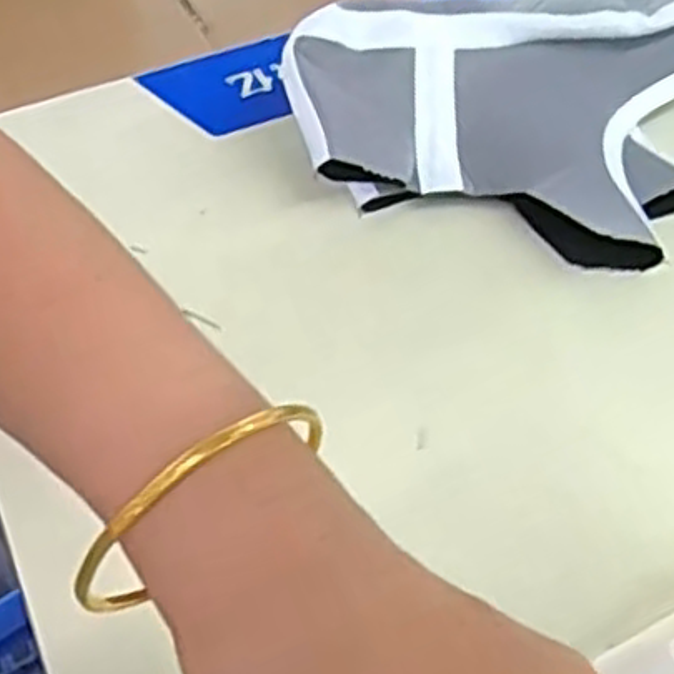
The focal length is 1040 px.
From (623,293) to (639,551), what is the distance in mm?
140

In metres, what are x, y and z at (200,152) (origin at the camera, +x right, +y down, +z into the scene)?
(-0.077, -0.105, 0.576)

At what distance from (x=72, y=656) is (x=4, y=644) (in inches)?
8.27

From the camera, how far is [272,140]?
0.584m

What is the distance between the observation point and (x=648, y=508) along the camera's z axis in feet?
1.474

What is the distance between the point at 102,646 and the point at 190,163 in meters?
0.278

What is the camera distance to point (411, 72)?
55.5 cm

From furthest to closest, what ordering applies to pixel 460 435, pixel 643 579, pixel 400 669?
1. pixel 460 435
2. pixel 643 579
3. pixel 400 669

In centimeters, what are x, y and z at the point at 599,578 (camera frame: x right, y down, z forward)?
(10.1, 9.2, 42.4)

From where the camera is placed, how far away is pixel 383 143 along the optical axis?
534 mm

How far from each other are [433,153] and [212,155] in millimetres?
125

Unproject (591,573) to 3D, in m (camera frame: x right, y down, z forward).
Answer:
(0.099, 0.090, 0.426)

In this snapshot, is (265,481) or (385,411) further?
(385,411)

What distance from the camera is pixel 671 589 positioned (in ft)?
1.377

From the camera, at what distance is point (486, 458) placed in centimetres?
46.0

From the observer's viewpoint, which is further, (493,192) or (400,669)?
(493,192)

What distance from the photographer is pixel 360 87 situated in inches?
21.30

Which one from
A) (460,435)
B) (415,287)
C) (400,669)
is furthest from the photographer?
(415,287)

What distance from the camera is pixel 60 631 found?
1.247 ft

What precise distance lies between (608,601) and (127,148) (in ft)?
1.118

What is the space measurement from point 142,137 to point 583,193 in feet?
0.806

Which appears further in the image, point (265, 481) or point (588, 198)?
point (588, 198)

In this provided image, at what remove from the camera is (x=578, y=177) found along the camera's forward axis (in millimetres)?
546
